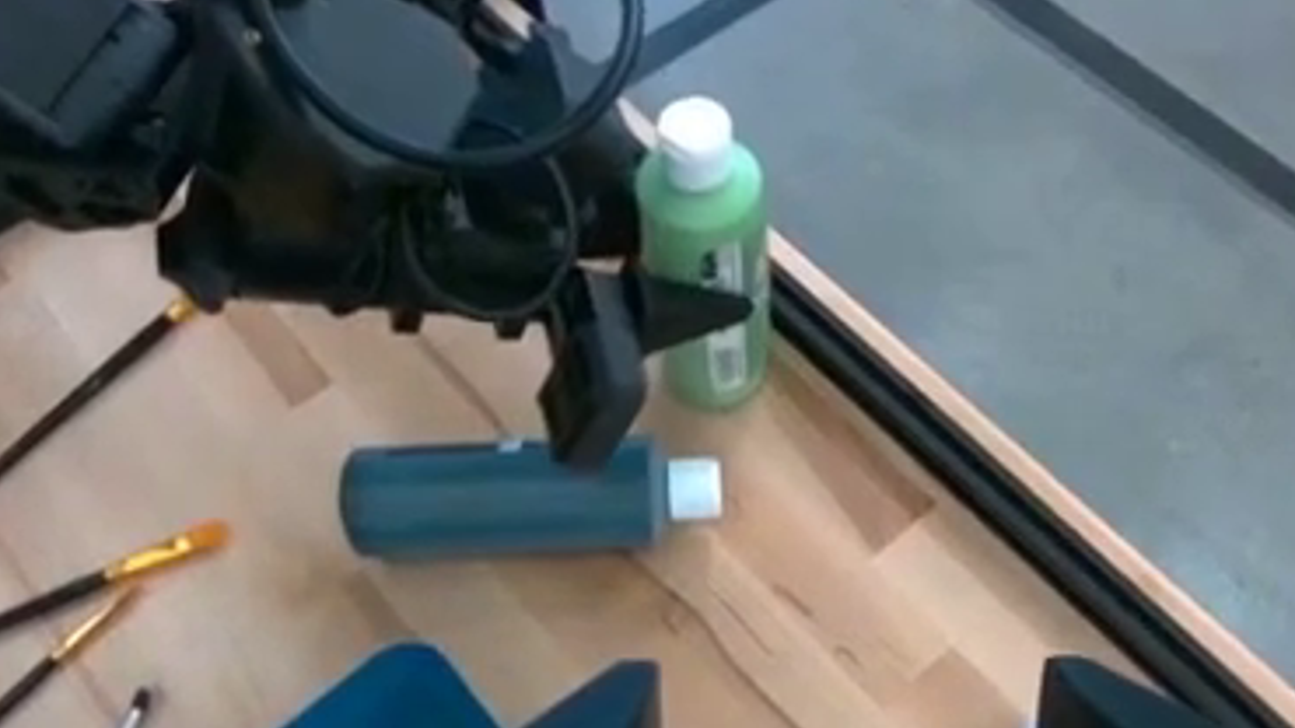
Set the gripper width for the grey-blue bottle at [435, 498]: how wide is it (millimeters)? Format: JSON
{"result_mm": 47}
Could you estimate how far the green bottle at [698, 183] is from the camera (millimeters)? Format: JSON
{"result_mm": 433}
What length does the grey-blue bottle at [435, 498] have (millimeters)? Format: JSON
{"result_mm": 161}
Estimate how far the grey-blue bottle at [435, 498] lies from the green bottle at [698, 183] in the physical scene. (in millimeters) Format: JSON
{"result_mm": 173}
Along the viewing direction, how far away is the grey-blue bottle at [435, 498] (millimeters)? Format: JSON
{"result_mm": 485}
